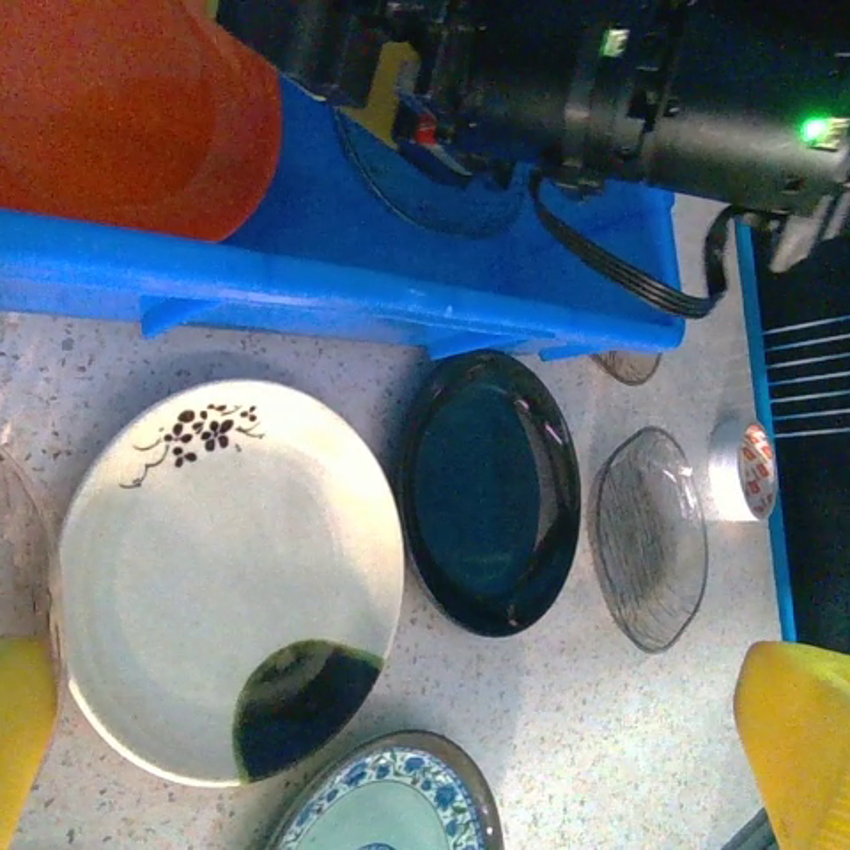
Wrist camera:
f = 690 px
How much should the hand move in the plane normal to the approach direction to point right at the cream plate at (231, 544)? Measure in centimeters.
It's 6.5cm to the left and 9.5cm down.
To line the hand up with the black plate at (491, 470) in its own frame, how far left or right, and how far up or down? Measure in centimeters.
Shift 5.4cm to the right and 12.2cm down.
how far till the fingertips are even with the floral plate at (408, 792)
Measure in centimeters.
Something like 13.9cm.
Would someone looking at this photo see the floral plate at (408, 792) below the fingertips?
Yes.
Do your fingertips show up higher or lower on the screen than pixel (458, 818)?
The fingertips are higher in the image.
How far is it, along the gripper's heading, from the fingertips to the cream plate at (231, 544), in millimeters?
Estimated 155mm.
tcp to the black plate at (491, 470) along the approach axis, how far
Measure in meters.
0.261m ahead.
